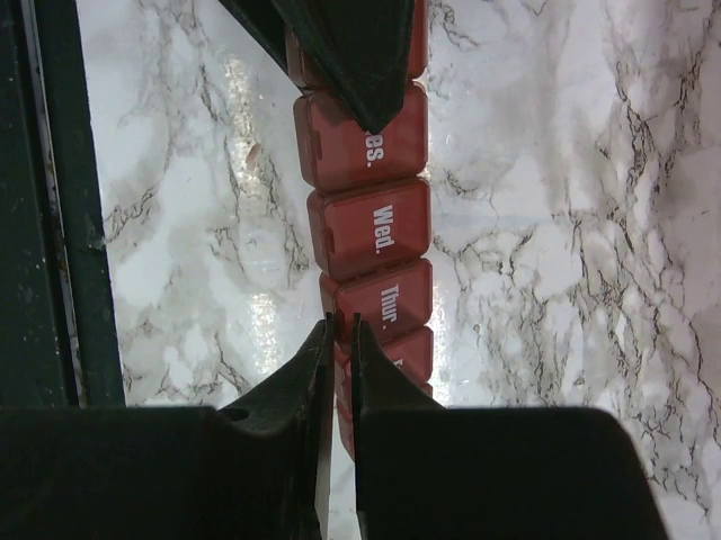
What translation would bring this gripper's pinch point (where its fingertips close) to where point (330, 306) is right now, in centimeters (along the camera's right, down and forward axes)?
(-0.5, -0.8, 0.5)

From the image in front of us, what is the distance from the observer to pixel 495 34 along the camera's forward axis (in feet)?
0.77

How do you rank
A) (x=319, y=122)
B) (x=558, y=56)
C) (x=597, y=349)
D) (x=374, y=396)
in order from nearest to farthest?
(x=374, y=396)
(x=319, y=122)
(x=558, y=56)
(x=597, y=349)

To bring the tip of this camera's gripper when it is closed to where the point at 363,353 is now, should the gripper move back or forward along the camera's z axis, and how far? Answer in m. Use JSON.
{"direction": "back", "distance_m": 0.037}

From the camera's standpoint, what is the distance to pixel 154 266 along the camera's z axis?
0.842ft

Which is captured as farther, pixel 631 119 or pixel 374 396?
pixel 631 119

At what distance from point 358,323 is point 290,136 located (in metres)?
0.14

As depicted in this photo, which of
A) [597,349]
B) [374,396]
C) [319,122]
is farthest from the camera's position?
[597,349]

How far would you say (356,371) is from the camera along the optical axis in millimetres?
101

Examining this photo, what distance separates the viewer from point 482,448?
0.03 m

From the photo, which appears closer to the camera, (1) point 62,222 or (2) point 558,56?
(2) point 558,56

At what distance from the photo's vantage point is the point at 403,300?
0.16m

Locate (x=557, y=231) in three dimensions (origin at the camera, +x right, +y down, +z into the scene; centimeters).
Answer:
(10.9, -2.3, 24.9)

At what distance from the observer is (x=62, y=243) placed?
0.863ft

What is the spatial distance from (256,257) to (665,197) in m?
0.23

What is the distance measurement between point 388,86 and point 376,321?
8.0 cm

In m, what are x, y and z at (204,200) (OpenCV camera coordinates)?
(-0.091, -0.041, 0.251)

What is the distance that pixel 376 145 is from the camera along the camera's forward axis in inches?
5.26

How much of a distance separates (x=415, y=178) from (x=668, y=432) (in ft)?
0.78

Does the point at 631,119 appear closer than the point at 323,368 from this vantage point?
No

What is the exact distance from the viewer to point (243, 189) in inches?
9.83

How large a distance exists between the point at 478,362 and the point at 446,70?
16.6cm

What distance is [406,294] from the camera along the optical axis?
162mm

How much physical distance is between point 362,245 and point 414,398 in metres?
0.07

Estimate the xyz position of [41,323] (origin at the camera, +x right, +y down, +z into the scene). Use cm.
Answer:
(-19.5, 3.1, 26.4)

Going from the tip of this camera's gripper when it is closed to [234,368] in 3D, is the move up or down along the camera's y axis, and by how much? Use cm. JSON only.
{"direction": "down", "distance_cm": 3.8}

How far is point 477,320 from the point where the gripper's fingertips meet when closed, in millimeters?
130
